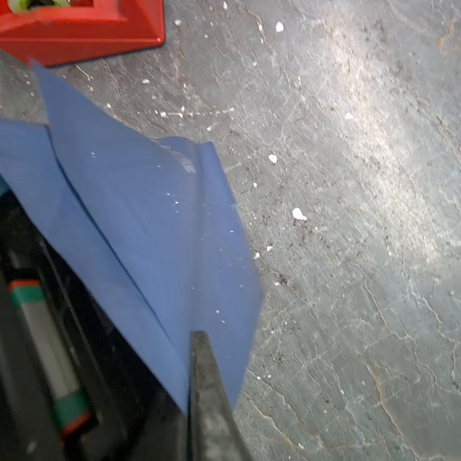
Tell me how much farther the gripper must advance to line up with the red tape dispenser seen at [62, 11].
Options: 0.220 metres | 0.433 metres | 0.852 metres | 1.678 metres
0.220 metres
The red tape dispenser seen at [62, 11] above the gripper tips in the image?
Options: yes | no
yes
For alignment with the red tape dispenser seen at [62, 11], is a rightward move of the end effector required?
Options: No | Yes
No
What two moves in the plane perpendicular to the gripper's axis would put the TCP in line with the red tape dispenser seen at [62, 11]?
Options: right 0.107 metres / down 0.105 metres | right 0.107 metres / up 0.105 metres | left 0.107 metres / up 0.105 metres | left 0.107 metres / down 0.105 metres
left 0.107 metres / up 0.105 metres
